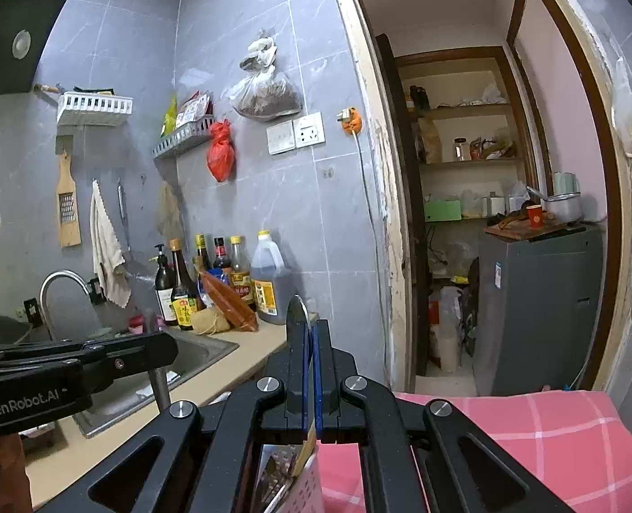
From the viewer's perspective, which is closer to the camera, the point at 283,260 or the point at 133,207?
the point at 283,260

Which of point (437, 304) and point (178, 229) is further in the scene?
point (437, 304)

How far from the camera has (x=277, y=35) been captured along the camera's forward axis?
2.147 ft

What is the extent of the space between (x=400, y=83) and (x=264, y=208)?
1.140 m

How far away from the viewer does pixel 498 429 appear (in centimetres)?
23.5

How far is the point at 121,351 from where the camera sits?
0.337 feet

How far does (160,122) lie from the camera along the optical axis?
0.859m

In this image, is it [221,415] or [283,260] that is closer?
[221,415]

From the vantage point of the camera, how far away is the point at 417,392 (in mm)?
1335

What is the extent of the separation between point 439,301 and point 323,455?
53.31 inches

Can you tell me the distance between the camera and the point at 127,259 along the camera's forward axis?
76.2 centimetres

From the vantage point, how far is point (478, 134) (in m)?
1.568

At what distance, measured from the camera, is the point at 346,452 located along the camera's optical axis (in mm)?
280

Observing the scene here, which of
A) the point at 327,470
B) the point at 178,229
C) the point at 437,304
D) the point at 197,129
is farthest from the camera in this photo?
the point at 437,304

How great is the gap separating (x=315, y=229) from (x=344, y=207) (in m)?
0.100

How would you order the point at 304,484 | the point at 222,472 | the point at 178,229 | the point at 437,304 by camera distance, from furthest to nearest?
1. the point at 437,304
2. the point at 178,229
3. the point at 304,484
4. the point at 222,472

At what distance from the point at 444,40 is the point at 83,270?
93.24 inches

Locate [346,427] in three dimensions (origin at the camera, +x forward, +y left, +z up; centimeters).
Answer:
(6.7, -0.9, -4.8)

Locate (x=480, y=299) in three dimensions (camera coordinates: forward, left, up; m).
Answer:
(1.251, -0.858, -0.222)

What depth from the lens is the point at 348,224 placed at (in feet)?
2.275

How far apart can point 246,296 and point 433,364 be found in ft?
4.348

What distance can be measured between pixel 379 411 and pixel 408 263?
65.8 cm

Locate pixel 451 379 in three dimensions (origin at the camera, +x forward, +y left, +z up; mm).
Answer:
(1374, -804, -718)
